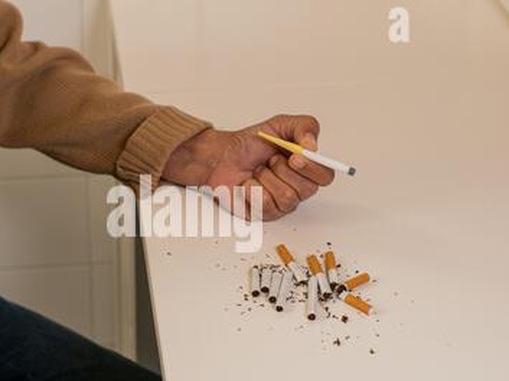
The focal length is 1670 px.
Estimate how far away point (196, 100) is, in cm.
174.7
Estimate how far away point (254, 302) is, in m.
1.432
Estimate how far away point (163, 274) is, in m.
1.468
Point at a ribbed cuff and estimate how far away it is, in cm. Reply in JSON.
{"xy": [156, 145], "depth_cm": 158.8}
